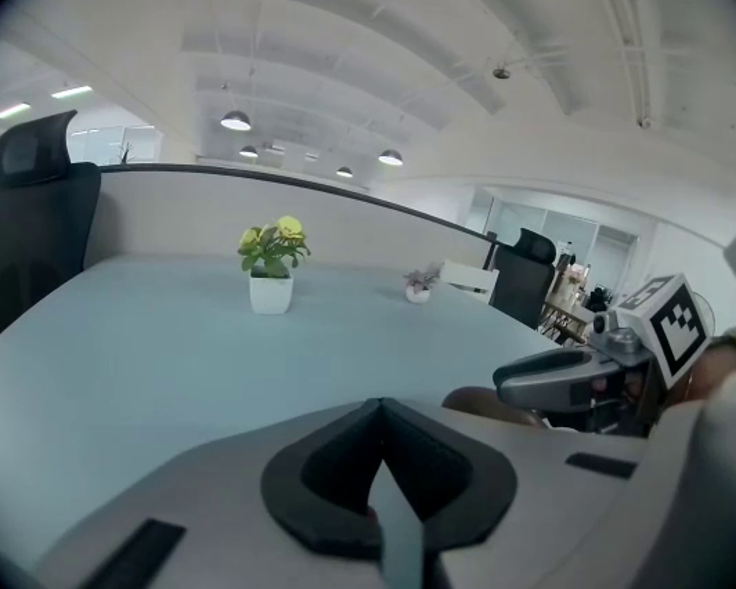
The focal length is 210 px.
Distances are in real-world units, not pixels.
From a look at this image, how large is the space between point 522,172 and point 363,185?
4.311m

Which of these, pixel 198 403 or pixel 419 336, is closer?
pixel 198 403

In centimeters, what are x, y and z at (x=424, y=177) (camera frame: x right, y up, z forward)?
(131.1, 278.3, 444.5)

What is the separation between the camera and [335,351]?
287 mm

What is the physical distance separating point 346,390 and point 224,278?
378 millimetres

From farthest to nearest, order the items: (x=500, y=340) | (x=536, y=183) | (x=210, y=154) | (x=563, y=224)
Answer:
(x=210, y=154), (x=563, y=224), (x=536, y=183), (x=500, y=340)

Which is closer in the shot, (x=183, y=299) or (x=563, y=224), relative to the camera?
(x=183, y=299)

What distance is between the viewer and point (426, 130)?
3.919 meters

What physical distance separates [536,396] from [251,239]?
385mm

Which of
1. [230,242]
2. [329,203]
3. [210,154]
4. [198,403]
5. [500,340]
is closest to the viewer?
[198,403]

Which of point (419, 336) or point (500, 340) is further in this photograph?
point (500, 340)

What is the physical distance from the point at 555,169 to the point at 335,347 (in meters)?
3.951

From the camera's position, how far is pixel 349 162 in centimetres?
538.4

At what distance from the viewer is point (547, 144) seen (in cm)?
217.6

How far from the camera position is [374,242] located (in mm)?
768

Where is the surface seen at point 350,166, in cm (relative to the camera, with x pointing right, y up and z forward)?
(-52.6, 369.7, 544.7)

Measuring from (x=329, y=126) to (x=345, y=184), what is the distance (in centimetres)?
173.8

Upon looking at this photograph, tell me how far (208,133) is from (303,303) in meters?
6.562

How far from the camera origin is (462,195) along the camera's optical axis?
149.25 inches

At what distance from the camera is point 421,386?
0.832ft

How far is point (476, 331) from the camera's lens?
45.7 cm

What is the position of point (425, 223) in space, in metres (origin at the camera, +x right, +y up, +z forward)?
(0.243, 0.305, 0.840)

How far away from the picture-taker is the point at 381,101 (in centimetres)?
330.7
